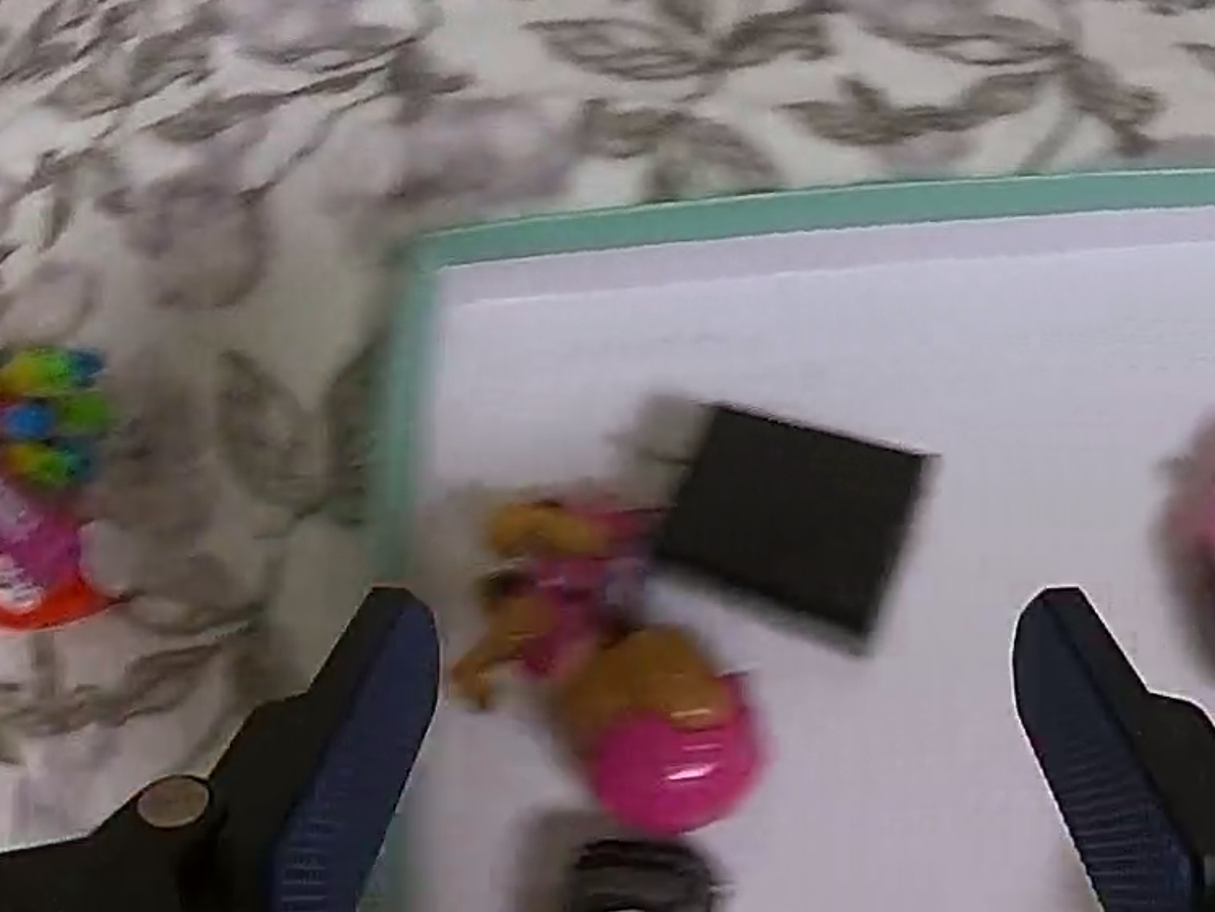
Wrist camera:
- Suppose the black adapter gets flicked horizontally so it crosses the whole picture before leaving. Does it go left or right?
= left
- Does the black adapter appear somewhere other than left of the photo's centre?
= yes
